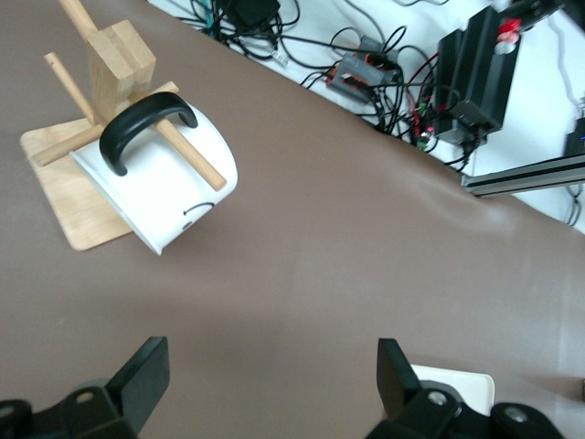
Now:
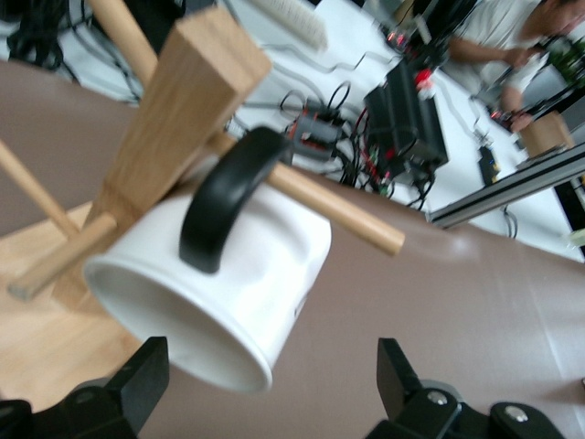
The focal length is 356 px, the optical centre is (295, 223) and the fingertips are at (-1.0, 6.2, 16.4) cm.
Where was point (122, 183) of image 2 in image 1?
[99, 108]
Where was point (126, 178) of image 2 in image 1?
[99, 107]
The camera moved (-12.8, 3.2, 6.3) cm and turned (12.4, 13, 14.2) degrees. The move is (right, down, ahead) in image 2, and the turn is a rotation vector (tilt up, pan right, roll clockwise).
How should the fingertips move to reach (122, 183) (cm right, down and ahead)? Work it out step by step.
Match in image 1: (99, 108)
Lens distortion: small
With the camera's turn undone = (99, 108) rotated by (-12.4, -13, -14.2) degrees = (-31, 244)
Parallax in x = -31 - 122 = -153 px
Pixels from centre = -31 - 295 = -326 px
Depth = (focal length * move right - pixels from centre * move ahead) / parallax = (356 * (-12.8) - (-326) * 6.3) / (-153) = (-4556.8 - (-2053.8)) / (-153) = -2503 / (-153) = 16.4 cm
Right of the camera = (x - centre x) * depth / focal length = (122 - 295) * 16.4 / 356 = -8.0 cm
Down from the camera = (y - centre y) * depth / focal length = (183 - 223) * 16.4 / 356 = -1.8 cm
Offset = (right, down, depth) - fingertips = (-8.0, -1.8, 16.4) - (-1.0, 6.2, 16.4) = (-7.0, -8.0, 0.0) cm
Would closing now pinch that exact spot? no
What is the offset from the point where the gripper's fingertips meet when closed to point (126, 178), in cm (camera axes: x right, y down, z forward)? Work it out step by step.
Match in image 1: (99, 107)
Lens distortion: small
With the camera's turn undone = (99, 107) rotated by (-12.4, -13, -14.2) degrees = (-31, 243)
Parallax in x = -31 - 126 = -157 px
Pixels from centre = -31 - 295 = -326 px
Depth = (focal length * move right - pixels from centre * move ahead) / parallax = (356 * (-12.8) - (-326) * 6.3) / (-157) = (-4556.8 - (-2053.8)) / (-157) = -2503 / (-157) = 15.9 cm
Right of the camera = (x - centre x) * depth / focal length = (126 - 295) * 15.9 / 356 = -7.5 cm
Down from the camera = (y - centre y) * depth / focal length = (178 - 223) * 15.9 / 356 = -2.0 cm
Offset = (right, down, depth) - fingertips = (-7.5, -2.0, 15.9) - (-1.0, 6.2, 16.4) = (-6.5, -8.2, -0.5) cm
Would closing now pinch that exact spot? no
